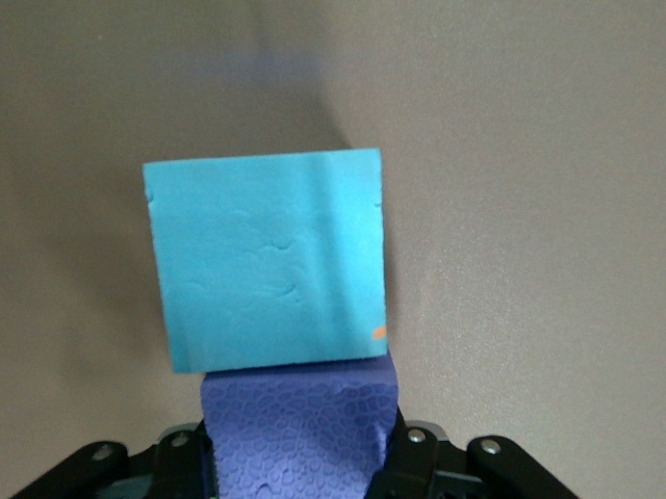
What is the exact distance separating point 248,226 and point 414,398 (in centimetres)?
11.9

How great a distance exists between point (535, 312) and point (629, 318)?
4.1cm

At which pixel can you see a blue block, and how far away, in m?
[271,270], 0.109 m

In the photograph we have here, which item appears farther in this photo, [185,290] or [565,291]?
[565,291]

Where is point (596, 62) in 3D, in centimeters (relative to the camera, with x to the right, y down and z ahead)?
(10.1, -7.3, 15.4)

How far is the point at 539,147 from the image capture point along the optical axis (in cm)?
16.0

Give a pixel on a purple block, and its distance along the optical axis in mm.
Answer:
(302, 438), 117 mm

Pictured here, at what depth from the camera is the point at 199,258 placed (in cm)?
10.8

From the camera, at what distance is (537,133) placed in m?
0.159

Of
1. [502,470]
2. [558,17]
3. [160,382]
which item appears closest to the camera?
[502,470]

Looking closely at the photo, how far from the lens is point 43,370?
0.181m

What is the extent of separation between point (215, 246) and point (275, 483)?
0.239 ft

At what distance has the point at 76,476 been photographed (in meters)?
0.097

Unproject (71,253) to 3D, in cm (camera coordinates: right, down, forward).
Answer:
(-11.3, 0.1, 17.1)

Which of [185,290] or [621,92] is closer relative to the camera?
[185,290]

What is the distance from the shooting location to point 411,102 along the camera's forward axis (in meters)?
0.158

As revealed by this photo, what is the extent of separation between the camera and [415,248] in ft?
0.551

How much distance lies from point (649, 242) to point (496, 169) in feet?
0.236

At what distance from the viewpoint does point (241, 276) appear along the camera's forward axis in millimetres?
109
